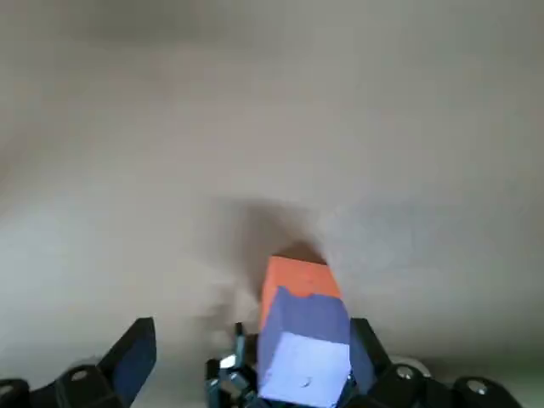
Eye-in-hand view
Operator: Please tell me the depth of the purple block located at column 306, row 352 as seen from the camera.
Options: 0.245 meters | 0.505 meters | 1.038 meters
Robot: 0.245 meters
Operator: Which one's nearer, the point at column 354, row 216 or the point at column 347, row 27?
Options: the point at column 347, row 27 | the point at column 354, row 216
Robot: the point at column 347, row 27
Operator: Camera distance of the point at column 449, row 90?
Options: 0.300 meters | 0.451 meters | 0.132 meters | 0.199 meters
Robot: 0.300 meters
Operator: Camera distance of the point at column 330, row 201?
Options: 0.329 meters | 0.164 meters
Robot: 0.329 meters
